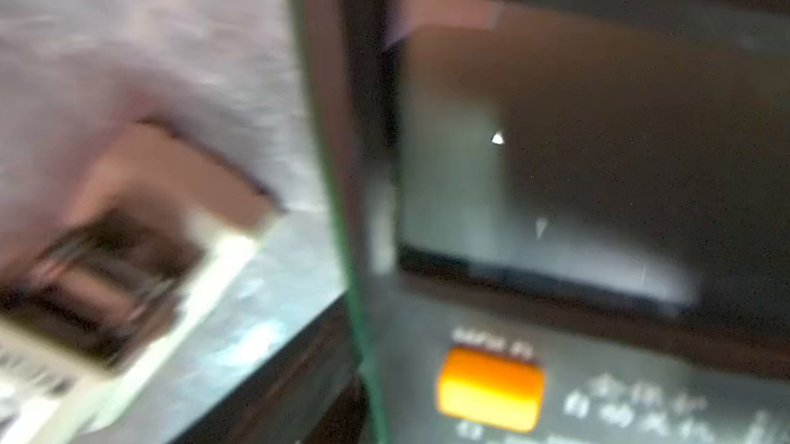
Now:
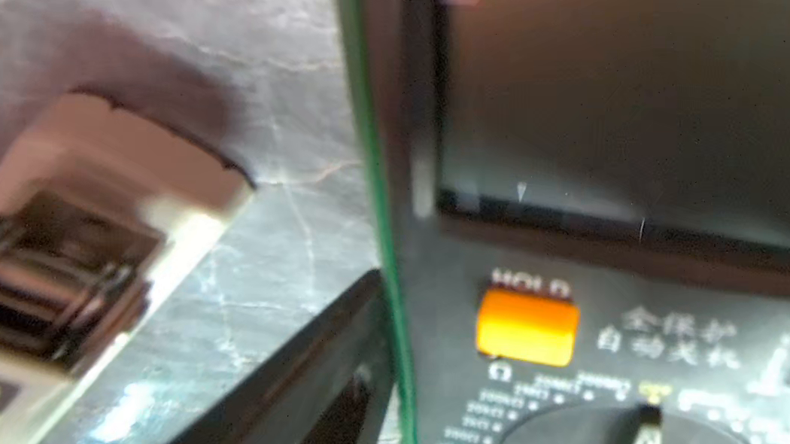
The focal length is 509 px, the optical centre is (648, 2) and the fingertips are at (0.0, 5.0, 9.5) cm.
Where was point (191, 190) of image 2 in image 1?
[227, 213]
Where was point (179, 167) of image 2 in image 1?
[219, 192]
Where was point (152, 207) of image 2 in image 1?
[197, 225]
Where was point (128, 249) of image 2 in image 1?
[178, 259]
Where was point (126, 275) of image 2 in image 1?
[168, 285]
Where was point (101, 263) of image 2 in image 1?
[157, 270]
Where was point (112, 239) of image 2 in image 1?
[169, 249]
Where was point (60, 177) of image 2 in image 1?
[129, 195]
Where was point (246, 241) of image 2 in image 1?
[281, 256]
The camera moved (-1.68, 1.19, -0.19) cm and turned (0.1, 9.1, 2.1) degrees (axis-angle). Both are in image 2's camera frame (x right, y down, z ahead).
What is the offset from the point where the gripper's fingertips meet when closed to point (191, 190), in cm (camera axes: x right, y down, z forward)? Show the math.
In image 1: (227, 213)
Lens distortion: small
Corrected for the turn = (227, 213) rotated by (-0.1, -9.1, -2.1) degrees = (78, 269)
Shift in x = 78 - 191 = -113 px
Pixels from centre = 78 - 648 = -570 px
Depth = (focal length × move right - pixels from centre × move ahead) / shift = (509 × (-1.68) - (-570) × (-0.19)) / (-113) = (-855.12 - 108.3) / (-113) = -963.42 / (-113) = 8.5 cm
Right of the camera ≈ -7.7 cm
Down from the camera ≈ 3.0 cm
Offset = (right, down, depth) - fingertips = (-7.7, 3.0, 8.5) - (0.0, 5.0, 9.5) = (-7.7, -2.0, -1.0) cm
Between the fingers? no
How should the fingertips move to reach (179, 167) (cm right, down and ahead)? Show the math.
In image 1: (219, 192)
Lens distortion: small
Corrected for the turn = (219, 192) rotated by (-0.1, -9.1, -2.1) degrees = (67, 245)
Shift in x = 67 - 179 = -112 px
Pixels from centre = 67 - 648 = -581 px
Depth = (focal length × move right - pixels from centre × move ahead) / shift = (509 × (-1.68) - (-581) × (-0.19)) / (-112) = (-855.12 - 110.39) / (-112) = -965.51 / (-112) = 8.6 cm
Right of the camera ≈ -8.0 cm
Down from the camera ≈ 2.6 cm
Offset = (right, down, depth) - fingertips = (-8.0, 2.6, 8.6) - (0.0, 5.0, 9.5) = (-8.0, -2.4, -0.9) cm
Between the fingers? no
